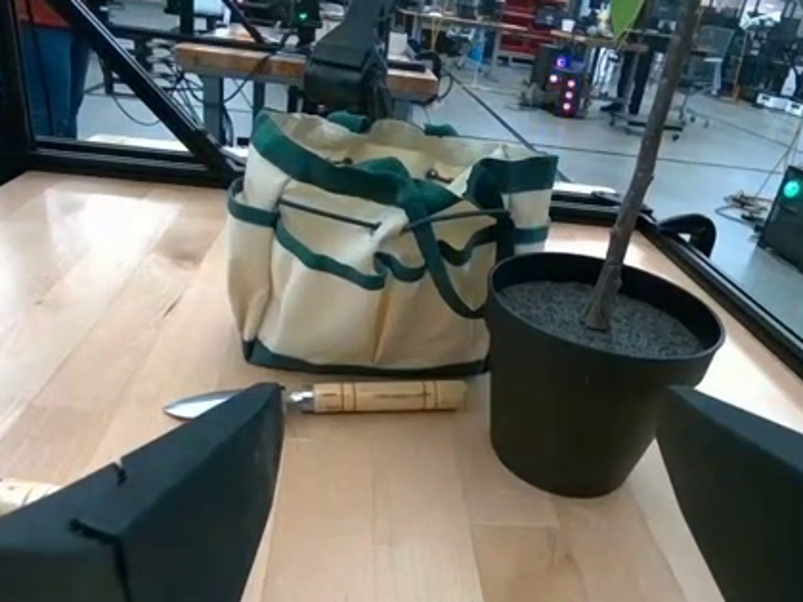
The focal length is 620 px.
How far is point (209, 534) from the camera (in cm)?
7.7
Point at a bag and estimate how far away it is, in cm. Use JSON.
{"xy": [381, 209], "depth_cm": 33.4}
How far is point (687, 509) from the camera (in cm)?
9.8
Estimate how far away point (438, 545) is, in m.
0.28
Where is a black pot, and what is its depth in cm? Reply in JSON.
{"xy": [578, 394], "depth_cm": 28.6}
